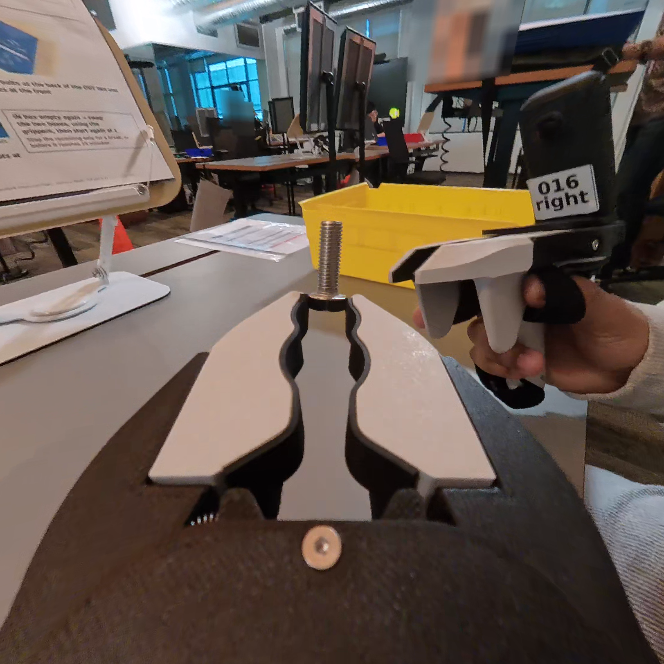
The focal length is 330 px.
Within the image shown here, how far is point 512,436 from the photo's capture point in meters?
0.073

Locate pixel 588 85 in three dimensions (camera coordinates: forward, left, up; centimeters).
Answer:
(18.4, -14.5, 14.0)

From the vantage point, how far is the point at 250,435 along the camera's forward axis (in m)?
0.072

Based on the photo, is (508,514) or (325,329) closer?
(508,514)

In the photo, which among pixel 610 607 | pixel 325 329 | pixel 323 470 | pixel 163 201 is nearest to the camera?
pixel 610 607

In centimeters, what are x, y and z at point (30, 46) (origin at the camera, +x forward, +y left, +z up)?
(32.1, 30.6, 29.0)

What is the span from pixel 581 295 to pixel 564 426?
0.115 metres

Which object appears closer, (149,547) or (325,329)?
(149,547)

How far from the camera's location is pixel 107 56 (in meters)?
0.375

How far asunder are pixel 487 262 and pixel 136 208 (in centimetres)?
40.5

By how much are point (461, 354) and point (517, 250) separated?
0.581ft

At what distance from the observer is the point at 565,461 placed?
0.718 ft

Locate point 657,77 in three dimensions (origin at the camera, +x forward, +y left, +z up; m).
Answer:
(1.508, -1.499, 1.180)

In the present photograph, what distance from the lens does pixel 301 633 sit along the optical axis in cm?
4.3

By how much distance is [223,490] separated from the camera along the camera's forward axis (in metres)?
0.063

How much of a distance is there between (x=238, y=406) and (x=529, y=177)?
10.07 inches

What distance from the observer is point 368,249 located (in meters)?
0.443

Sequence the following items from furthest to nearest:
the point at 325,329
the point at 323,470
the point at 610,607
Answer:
the point at 325,329 > the point at 323,470 > the point at 610,607

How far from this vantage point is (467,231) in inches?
14.36

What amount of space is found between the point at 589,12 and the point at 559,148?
7.004m

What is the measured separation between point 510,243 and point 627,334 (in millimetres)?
108

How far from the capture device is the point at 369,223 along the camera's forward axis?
41.9 centimetres

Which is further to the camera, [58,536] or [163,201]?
[163,201]
